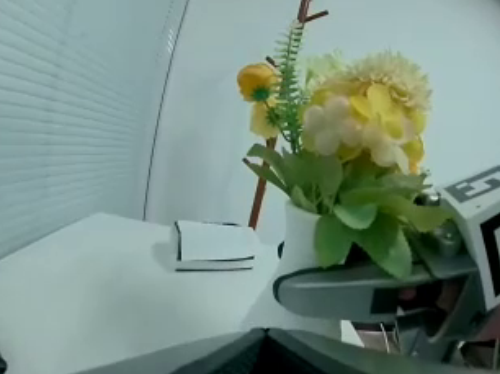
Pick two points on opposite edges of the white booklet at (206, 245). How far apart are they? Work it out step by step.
Actual span ≈ 15.4 cm
Edges: (175, 245), (255, 245)
Span in pixels = 255 − 175 = 80 px
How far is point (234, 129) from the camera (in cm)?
119.9
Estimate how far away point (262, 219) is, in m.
1.310
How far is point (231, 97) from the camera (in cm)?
116.3
